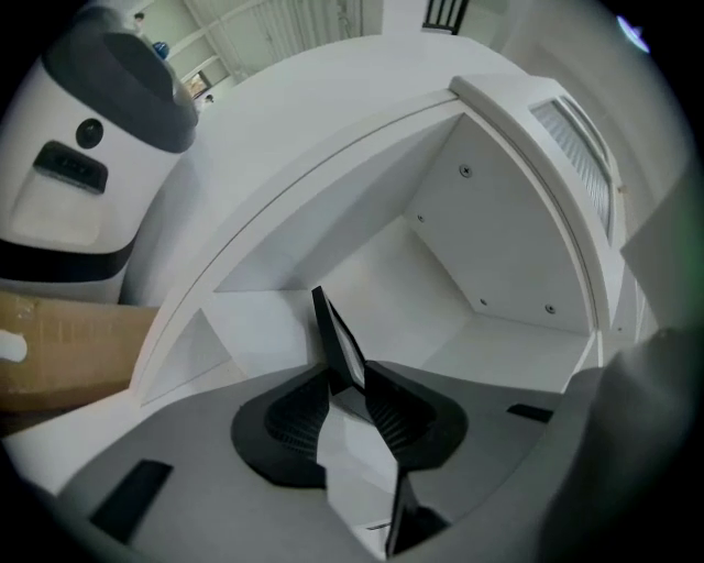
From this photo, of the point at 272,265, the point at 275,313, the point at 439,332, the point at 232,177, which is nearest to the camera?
the point at 272,265

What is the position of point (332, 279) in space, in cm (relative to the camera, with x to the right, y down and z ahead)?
(-3.7, -0.4, 32.6)

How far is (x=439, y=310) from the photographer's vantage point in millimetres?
311

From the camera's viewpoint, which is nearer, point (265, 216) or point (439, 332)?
point (265, 216)

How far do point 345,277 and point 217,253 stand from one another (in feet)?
0.829

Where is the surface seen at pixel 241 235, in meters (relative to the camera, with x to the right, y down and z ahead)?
(-0.062, -0.026, 0.081)

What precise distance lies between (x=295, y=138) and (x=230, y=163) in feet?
0.711

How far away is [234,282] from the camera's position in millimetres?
94

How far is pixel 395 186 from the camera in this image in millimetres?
147

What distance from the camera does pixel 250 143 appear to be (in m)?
0.377

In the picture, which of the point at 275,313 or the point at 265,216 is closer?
the point at 265,216

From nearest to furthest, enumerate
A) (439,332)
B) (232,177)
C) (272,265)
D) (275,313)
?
(272,265)
(275,313)
(439,332)
(232,177)

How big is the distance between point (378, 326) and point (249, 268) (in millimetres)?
268

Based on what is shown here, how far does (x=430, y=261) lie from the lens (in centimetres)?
31.5

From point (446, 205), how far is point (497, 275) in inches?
4.73

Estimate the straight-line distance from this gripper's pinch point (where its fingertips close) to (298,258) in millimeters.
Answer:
99

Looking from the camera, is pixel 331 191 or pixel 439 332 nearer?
pixel 331 191

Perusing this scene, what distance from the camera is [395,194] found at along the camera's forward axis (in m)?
0.168

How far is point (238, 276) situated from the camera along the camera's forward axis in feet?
0.305

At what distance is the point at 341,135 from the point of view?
0.083 m

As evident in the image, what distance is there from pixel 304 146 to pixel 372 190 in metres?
0.395

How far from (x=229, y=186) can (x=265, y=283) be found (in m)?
0.450

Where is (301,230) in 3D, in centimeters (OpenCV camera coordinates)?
(-3.3, -3.5, 10.7)

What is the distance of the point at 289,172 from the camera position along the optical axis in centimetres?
8.3

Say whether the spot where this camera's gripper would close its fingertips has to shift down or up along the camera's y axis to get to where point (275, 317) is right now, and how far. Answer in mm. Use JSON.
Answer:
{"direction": "up", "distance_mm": 22}

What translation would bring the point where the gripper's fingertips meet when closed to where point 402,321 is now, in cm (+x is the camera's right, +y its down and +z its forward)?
(9.1, 2.5, 20.5)

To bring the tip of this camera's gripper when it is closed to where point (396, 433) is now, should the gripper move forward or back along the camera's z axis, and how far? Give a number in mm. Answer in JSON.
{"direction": "back", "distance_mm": 41}
